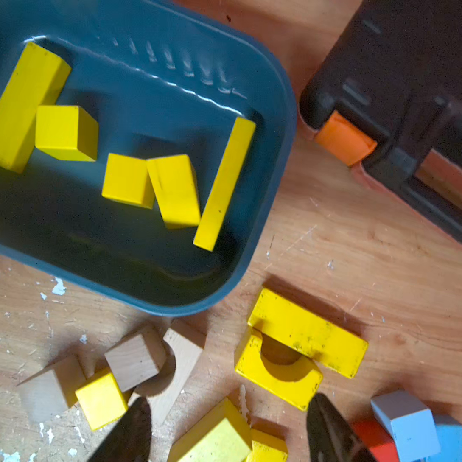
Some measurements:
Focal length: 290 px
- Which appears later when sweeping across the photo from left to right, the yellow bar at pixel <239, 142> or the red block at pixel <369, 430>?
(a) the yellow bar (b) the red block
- (b) the red block
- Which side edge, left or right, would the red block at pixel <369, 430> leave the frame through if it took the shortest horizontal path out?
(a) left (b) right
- (b) right
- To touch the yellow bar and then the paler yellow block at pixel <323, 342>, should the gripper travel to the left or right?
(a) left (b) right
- (b) right
